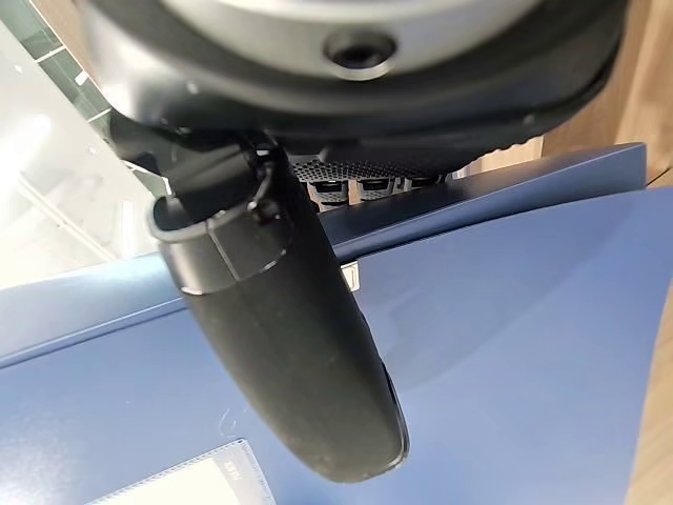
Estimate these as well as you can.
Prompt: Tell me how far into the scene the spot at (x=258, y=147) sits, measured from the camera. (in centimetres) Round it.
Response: Its depth is about 6 centimetres.

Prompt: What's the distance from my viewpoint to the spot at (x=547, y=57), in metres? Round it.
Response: Depth: 0.04 metres.

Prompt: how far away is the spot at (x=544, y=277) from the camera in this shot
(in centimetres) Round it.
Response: Roughly 12 centimetres from the viewpoint.

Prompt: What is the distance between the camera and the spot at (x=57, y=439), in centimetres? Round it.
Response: Estimated at 11 centimetres.

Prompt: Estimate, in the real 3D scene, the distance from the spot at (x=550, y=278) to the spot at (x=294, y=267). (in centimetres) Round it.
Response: They're about 11 centimetres apart.

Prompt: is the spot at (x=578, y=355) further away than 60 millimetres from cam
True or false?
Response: true

